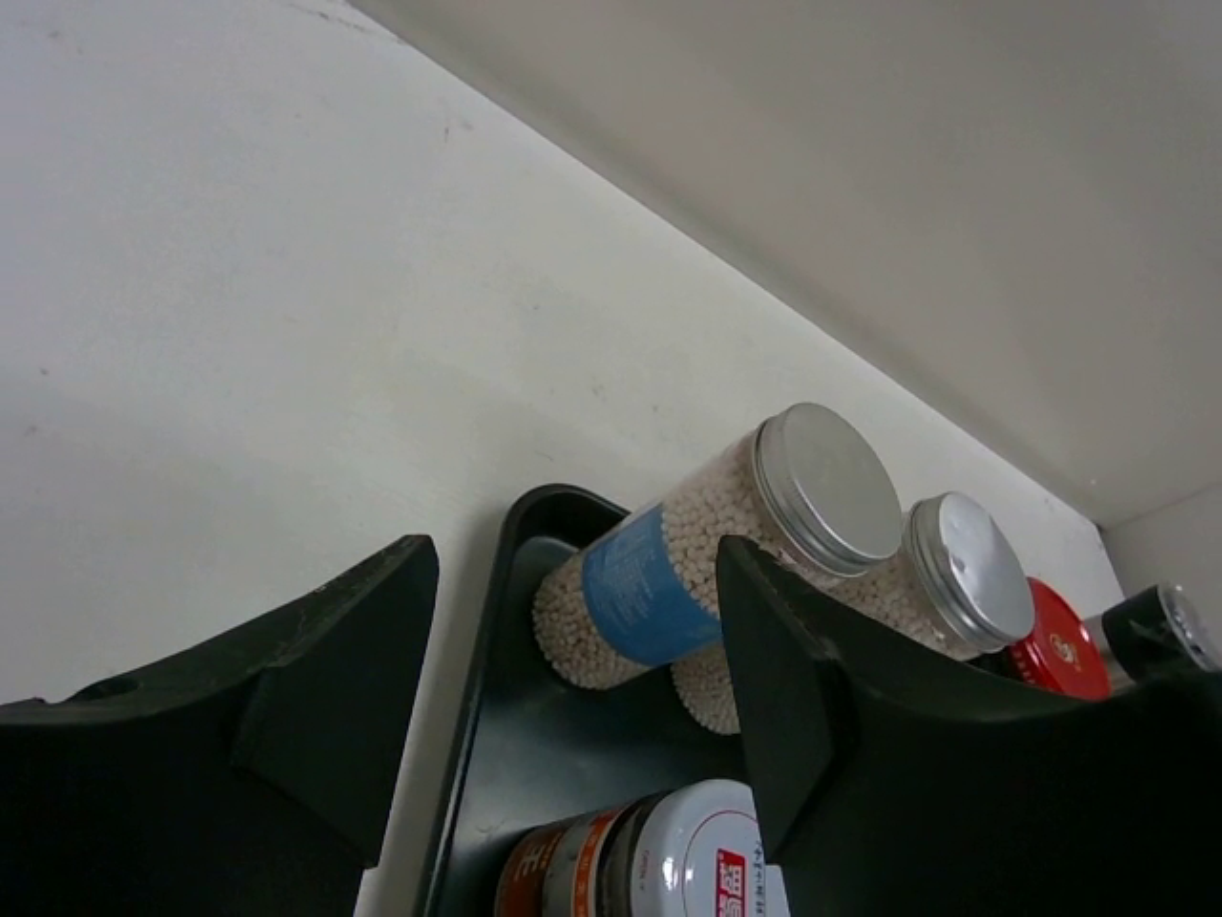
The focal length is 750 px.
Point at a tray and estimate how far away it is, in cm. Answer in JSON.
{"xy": [548, 749], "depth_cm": 30.0}
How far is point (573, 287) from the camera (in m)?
0.461
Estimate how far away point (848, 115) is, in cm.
52.7
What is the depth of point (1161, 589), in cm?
44.3
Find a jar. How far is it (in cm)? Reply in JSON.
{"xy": [799, 486], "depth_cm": 22.2}
